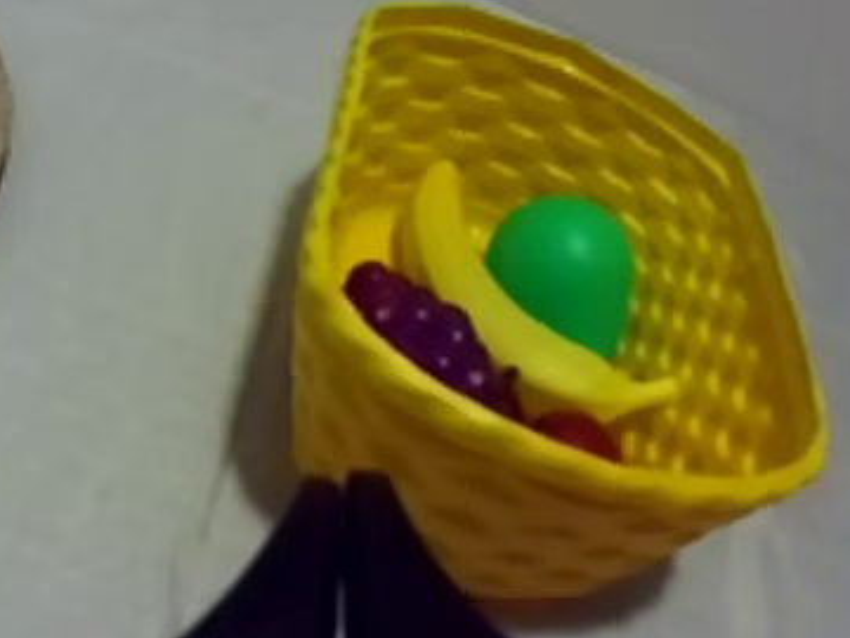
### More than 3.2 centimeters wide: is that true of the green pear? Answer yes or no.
yes

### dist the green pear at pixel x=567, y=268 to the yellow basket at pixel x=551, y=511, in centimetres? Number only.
14.7

